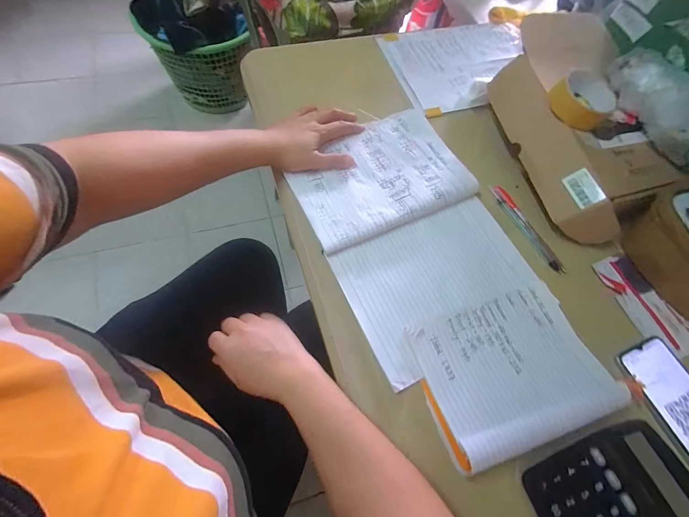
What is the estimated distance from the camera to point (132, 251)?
112.6cm

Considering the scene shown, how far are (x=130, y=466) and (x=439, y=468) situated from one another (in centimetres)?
26.9

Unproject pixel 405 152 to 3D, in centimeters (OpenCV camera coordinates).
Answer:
(9.4, -16.4, 50.6)

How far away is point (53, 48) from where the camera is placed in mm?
1466

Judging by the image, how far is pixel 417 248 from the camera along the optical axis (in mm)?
451

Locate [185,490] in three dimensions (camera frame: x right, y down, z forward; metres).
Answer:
(-0.107, 0.156, 0.222)

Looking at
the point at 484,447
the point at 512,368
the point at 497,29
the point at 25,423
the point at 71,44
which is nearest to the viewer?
the point at 25,423

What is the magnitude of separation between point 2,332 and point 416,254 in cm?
40.3

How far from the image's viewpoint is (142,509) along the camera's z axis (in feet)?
0.66

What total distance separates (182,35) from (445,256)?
4.172 feet

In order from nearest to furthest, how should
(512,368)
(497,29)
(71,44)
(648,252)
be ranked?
(512,368) < (648,252) < (497,29) < (71,44)

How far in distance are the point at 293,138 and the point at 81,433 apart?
15.21 inches

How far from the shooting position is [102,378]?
0.26 m

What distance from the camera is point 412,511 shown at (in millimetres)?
265

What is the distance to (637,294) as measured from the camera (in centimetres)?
44.1

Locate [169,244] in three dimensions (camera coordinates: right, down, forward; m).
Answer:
(-0.619, -0.049, 1.163)

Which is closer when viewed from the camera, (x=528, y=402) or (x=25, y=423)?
(x=25, y=423)

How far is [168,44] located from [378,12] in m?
0.84

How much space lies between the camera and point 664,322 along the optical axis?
0.43 metres

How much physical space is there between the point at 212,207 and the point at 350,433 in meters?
1.13

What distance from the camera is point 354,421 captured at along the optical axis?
1.046 ft

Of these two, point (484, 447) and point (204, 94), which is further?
point (204, 94)

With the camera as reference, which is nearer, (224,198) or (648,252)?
(648,252)
